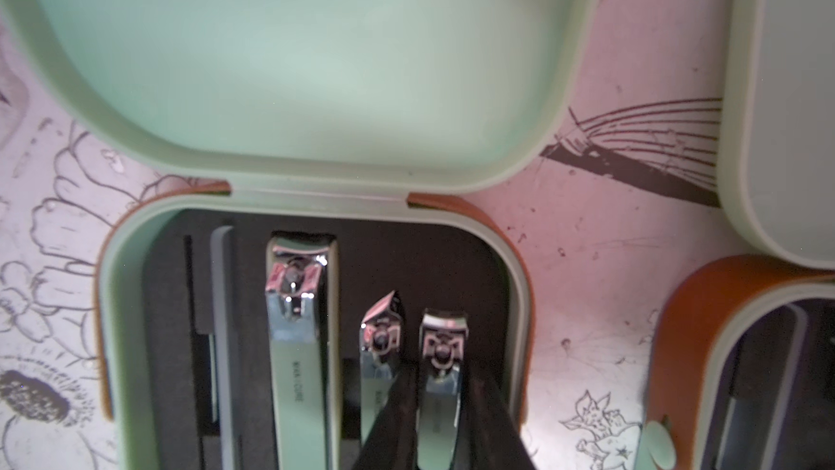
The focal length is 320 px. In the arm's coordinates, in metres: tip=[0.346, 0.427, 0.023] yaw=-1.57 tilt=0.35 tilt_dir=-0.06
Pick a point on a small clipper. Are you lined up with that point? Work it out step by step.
Small clipper: pixel (440, 343)
Where the gripper would land: (444, 379)
Error right in the image ~ -0.002 m
Error up in the image ~ 0.014 m
Image right, in the arm's axes = (cos(yaw), sin(yaw)) = (cos(-1.57), sin(-1.57)) = (0.001, -1.000)
Image up, in the arm's axes = (-sin(yaw), cos(yaw)) = (1.000, 0.001)
Move = error right * image right + error up * image up = -0.002 * (0.001, -1.000) + 0.014 * (1.000, 0.001) = (0.014, 0.002) m
Target = tip + move = (0.346, 0.427) + (0.014, 0.002) = (0.360, 0.429) m
Distance to move = sqrt(0.014**2 + 0.002**2) = 0.014 m
Lined up (within 0.02 m)? 0.014 < 0.02, so yes
